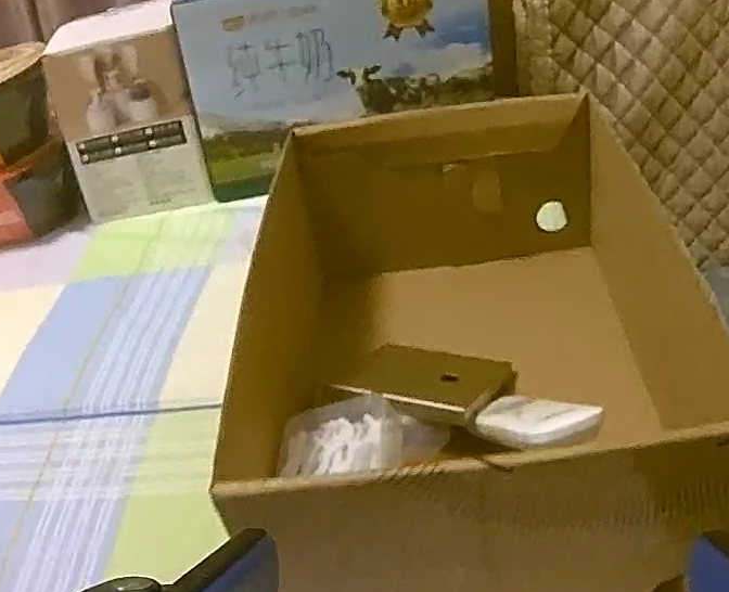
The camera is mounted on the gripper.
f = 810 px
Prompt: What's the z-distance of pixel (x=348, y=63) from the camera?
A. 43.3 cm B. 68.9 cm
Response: B. 68.9 cm

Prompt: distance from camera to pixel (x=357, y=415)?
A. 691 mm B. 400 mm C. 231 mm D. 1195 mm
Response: B. 400 mm

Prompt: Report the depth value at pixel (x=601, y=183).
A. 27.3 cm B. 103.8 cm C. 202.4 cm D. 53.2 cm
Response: D. 53.2 cm

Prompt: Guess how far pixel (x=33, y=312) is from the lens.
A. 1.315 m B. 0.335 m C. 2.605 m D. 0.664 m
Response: D. 0.664 m

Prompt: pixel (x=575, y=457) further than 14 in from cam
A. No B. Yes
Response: A. No

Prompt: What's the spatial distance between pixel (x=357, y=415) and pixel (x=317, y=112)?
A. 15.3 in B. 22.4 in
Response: A. 15.3 in

